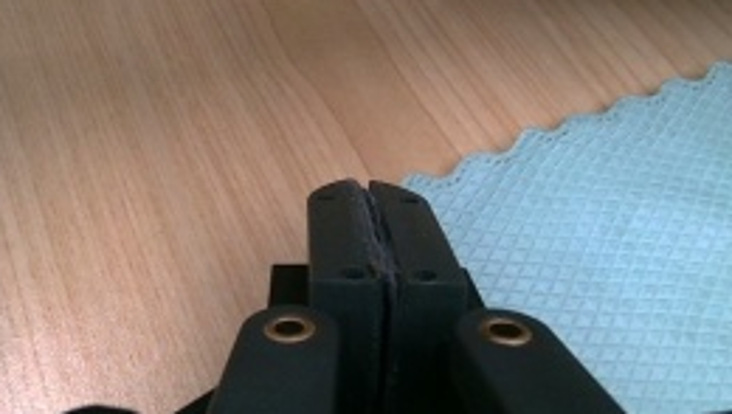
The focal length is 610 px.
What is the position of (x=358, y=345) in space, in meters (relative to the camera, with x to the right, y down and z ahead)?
(-0.001, 0.017, 0.077)

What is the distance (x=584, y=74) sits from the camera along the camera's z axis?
0.152m

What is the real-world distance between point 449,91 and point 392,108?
0.015m

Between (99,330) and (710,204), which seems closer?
(99,330)

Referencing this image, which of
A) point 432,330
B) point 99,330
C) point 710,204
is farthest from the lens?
point 710,204

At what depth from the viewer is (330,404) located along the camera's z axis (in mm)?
59

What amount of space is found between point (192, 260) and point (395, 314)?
1.96 inches

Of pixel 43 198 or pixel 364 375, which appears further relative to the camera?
pixel 43 198

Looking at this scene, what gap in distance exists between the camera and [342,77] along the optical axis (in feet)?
0.456

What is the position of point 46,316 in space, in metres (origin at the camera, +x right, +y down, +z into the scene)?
(-0.055, 0.019, 0.101)

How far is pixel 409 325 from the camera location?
7.6 cm

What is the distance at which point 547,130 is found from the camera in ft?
0.461

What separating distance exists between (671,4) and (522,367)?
142mm

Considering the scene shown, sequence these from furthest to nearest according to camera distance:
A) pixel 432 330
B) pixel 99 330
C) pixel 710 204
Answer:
1. pixel 710 204
2. pixel 99 330
3. pixel 432 330

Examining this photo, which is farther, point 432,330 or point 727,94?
point 727,94

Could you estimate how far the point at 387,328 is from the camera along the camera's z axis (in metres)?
0.078

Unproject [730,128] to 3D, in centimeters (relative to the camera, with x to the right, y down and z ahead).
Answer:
(8.4, -1.8, 15.0)

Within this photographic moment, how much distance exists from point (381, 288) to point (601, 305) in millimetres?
61

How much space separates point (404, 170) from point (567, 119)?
0.042 m

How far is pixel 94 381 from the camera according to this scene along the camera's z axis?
3.83 inches

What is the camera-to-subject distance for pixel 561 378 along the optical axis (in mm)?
64

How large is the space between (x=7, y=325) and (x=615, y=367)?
0.108m

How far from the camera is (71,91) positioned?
0.125 m
